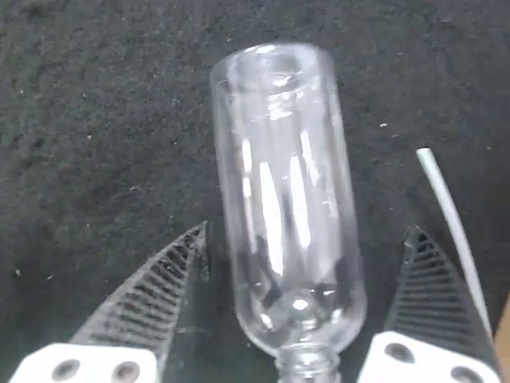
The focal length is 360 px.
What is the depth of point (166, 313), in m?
0.103
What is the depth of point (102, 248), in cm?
14.2
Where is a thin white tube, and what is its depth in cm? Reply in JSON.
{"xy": [446, 208], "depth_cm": 13.9}
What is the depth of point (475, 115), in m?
0.143
